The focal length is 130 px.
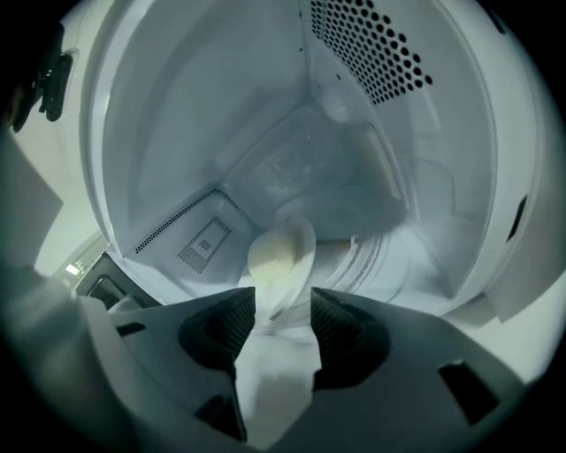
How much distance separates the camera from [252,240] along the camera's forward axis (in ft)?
1.12

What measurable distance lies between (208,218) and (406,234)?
34.3 centimetres

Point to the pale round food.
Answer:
(274, 251)

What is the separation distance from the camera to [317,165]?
0.27 m

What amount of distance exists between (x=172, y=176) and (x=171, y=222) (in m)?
0.09

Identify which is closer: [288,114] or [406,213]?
[406,213]

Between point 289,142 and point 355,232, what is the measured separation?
0.22 m

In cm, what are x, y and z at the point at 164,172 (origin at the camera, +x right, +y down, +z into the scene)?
(-14.8, -6.6, 12.9)

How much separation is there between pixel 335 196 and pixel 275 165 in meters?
0.15

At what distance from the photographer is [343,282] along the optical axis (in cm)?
10.9

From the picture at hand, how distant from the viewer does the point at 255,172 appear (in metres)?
0.30

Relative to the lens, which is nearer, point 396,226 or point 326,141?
point 396,226

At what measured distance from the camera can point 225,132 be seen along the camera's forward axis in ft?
0.57

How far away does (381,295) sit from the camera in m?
0.08

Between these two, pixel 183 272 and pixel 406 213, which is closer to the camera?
pixel 406 213

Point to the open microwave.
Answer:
(204,116)

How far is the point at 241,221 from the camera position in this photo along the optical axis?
0.34 metres

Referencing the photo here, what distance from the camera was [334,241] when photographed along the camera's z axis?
0.505 feet

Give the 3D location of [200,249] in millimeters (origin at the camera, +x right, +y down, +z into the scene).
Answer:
(-165, 51, 241)
